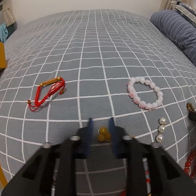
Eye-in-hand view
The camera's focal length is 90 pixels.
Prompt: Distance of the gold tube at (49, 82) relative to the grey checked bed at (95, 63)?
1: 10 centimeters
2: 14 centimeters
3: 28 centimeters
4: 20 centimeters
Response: 1: 10 centimeters

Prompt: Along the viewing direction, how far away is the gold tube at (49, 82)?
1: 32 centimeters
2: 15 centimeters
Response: 2: 15 centimeters

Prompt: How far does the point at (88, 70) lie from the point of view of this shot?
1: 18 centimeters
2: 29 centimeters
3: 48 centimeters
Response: 1: 18 centimeters

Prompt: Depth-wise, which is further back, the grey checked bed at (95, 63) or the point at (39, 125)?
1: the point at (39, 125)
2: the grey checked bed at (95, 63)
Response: 2: the grey checked bed at (95, 63)

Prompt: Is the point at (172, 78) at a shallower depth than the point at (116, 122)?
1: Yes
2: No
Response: 2: No

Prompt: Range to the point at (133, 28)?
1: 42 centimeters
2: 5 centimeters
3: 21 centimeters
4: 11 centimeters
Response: 1: 42 centimeters

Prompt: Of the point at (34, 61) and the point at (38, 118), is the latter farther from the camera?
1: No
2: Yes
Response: 1: No

